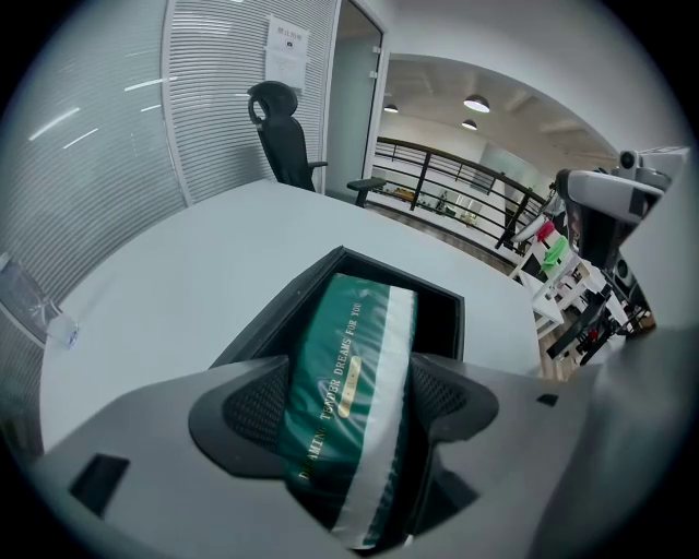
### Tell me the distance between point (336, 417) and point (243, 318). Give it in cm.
18.0 cm

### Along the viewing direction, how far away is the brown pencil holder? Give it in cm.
I can't answer that: there isn't a brown pencil holder in the photo.

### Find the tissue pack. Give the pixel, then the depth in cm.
(347, 370), 8.4 cm

